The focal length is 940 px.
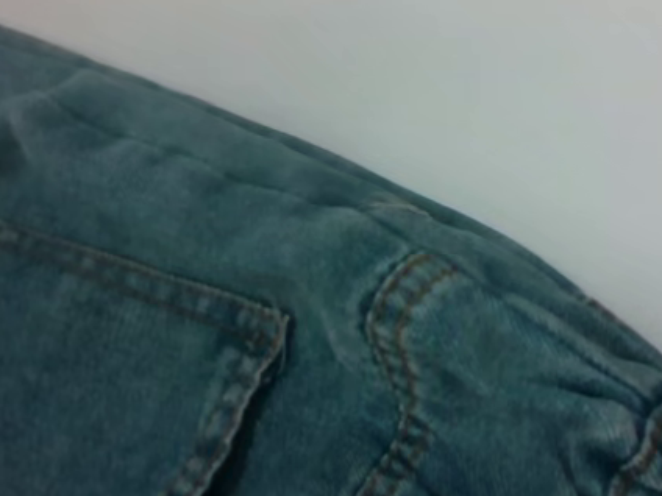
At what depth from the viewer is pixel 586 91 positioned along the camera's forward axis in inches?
10.93

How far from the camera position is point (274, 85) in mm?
298

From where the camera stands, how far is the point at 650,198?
257 millimetres

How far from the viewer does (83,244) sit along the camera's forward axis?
0.270 m

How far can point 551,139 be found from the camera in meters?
0.271

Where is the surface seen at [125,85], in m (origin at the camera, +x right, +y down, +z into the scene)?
(-0.064, -0.051, 0.302)

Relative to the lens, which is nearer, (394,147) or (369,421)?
(369,421)

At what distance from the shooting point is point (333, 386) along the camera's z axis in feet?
0.775

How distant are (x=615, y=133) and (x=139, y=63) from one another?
0.152 meters

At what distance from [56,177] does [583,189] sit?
0.151 m

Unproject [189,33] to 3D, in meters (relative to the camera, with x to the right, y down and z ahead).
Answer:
(-0.046, -0.070, 0.315)

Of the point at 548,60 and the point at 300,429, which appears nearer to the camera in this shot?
the point at 300,429

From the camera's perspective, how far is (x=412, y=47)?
0.296 metres

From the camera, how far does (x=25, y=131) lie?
291mm

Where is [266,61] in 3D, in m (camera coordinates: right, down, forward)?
(-0.020, -0.059, 0.303)

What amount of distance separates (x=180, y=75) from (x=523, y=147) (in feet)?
0.368

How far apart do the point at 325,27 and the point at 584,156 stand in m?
0.095

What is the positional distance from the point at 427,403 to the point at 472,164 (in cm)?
7.9

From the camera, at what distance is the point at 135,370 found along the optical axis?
0.246m
